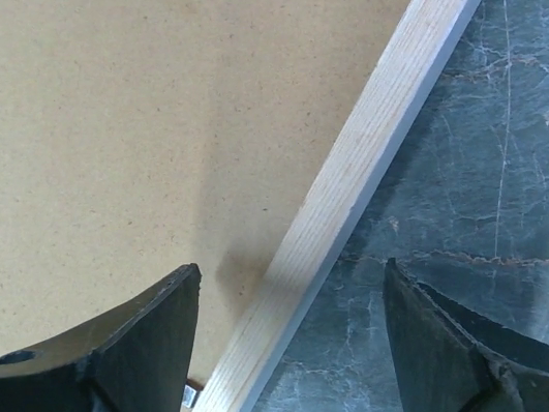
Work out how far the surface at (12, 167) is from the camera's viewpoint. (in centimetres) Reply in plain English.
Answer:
From the viewpoint of this photo, the surface at (12, 167) is 20.5 centimetres away.
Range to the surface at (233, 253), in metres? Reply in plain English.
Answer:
Along the camera's viewing axis, the surface at (233, 253) is 0.168 metres out.
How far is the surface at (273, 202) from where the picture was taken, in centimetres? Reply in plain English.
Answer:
The surface at (273, 202) appears at a camera distance of 16.3 centimetres.
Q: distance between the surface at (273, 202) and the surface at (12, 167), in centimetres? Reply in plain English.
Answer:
The surface at (12, 167) lies at a distance from the surface at (273, 202) of about 12.5 centimetres.
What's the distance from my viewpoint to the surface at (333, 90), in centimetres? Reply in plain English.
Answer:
The distance from the camera to the surface at (333, 90) is 15.3 centimetres.
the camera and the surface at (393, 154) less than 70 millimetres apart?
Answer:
no
